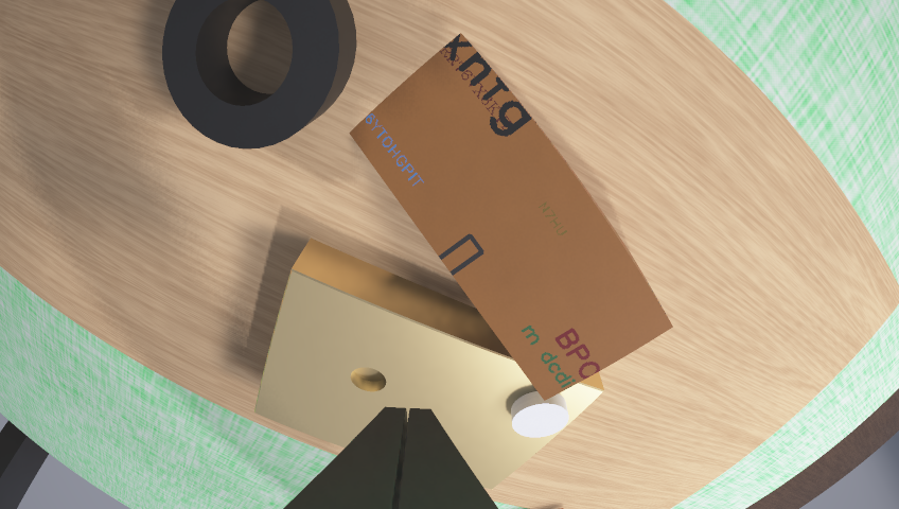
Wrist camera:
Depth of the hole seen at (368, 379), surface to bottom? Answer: roughly 0.2 inches
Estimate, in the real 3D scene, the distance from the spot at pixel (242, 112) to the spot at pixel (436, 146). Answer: roughly 2.3 inches
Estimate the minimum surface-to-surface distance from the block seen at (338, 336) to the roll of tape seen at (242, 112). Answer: roughly 1.6 inches
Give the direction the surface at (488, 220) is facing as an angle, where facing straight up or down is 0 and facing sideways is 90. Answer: roughly 23°
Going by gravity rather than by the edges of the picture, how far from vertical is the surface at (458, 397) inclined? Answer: roughly 90°
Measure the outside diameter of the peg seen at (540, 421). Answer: roughly 0.9 inches
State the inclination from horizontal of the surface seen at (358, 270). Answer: roughly 90°
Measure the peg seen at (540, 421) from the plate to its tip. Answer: roughly 0.3 inches
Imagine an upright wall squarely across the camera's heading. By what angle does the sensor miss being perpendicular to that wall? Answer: roughly 31°
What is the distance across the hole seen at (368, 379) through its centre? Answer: roughly 0.6 inches
